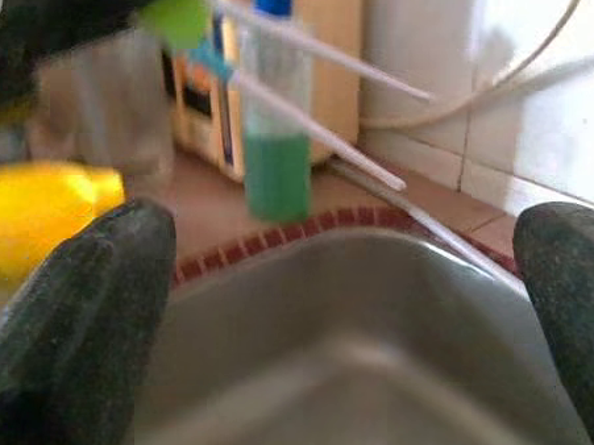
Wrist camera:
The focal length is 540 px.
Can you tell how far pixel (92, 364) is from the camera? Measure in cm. 6.5 centimetres
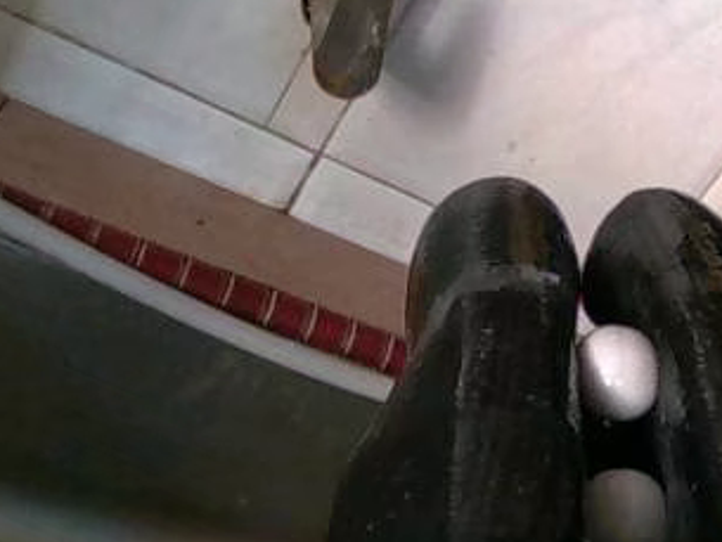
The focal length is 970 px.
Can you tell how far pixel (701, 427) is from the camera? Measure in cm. 6.3 centimetres
